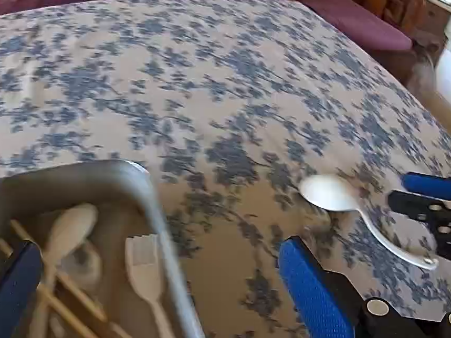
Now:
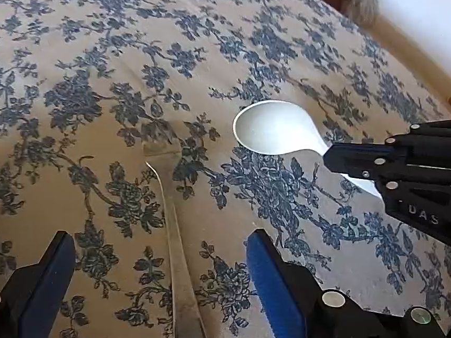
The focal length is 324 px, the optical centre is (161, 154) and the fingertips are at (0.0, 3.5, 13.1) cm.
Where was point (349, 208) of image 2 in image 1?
[428, 274]
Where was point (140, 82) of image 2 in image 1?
[284, 154]
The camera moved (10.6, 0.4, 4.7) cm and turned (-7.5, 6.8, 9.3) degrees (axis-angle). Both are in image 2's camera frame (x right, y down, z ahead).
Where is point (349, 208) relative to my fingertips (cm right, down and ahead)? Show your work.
In image 1: (428, 274)
Lens distortion: too large to triangulate
Depth ≈ 21.9 cm
Right of the camera ≈ 14.7 cm
Down from the camera ≈ 4.2 cm
From the fingertips = (right, down, depth) - fingertips = (14.7, 4.2, 21.9) - (0.0, 3.5, 13.1) = (14.7, 0.7, 8.8) cm
Is that point where the fingertips would close? no
